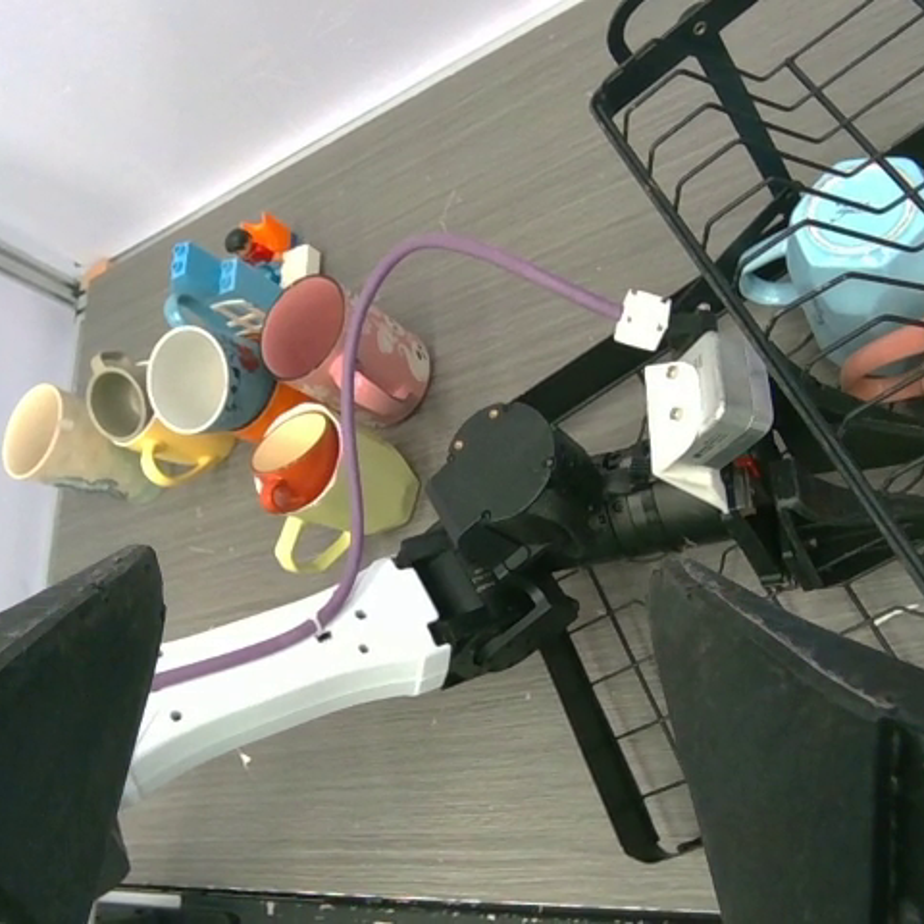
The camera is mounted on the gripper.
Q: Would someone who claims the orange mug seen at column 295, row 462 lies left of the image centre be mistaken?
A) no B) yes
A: A
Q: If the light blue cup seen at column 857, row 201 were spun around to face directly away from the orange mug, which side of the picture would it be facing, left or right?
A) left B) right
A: B
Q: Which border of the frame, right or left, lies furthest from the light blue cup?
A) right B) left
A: B
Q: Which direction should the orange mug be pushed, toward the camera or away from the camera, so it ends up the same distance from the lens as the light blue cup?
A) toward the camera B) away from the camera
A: A
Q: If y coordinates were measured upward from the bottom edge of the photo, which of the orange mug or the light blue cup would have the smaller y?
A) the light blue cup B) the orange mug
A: B
